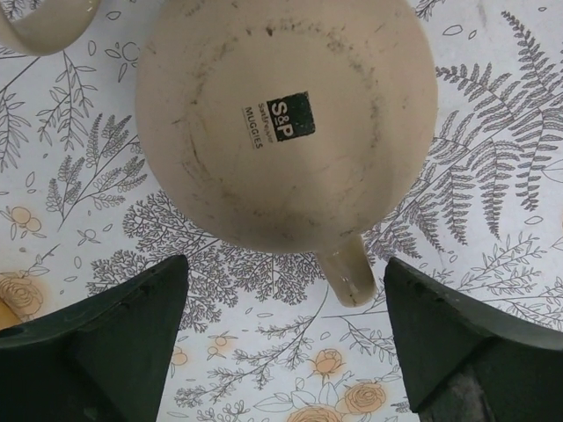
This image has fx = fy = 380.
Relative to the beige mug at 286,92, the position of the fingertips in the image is lower.
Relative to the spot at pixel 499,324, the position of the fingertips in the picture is higher.
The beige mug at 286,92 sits 75 millimetres from the gripper's fingertips.
